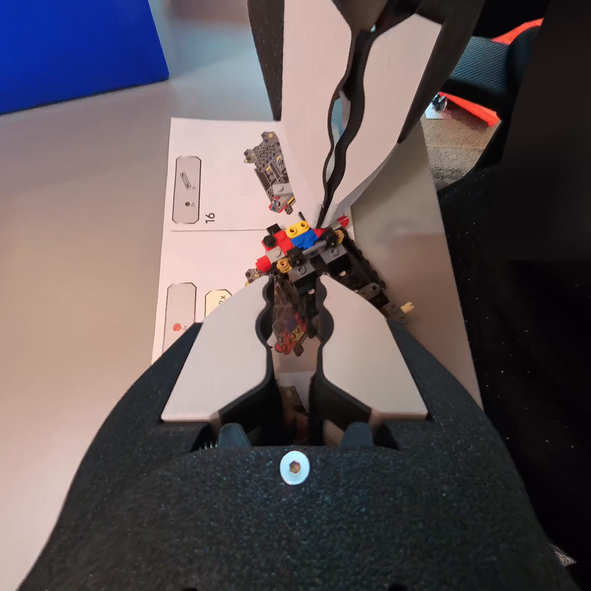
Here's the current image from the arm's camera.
depth of the spot at pixel (575, 389) = 0.15 m
the spot at pixel (361, 13) depth = 0.11 m
the spot at pixel (195, 303) observed depth = 0.15 m
